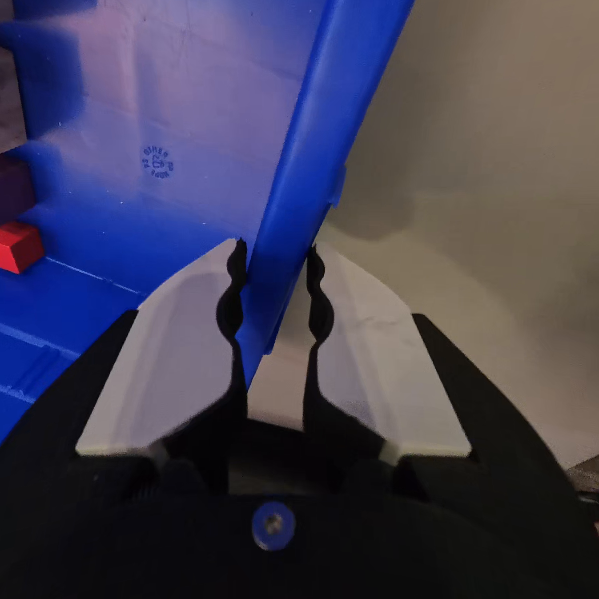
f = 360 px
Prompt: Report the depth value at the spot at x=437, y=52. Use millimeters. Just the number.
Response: 109

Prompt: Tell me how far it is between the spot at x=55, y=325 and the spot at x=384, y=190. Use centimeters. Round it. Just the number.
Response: 18

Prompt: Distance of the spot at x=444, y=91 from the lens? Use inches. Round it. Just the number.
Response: 5

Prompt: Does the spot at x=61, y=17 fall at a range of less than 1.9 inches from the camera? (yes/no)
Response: No.

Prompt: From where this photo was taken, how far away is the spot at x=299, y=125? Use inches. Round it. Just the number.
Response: 3

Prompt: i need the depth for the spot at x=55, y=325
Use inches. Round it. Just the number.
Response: 7

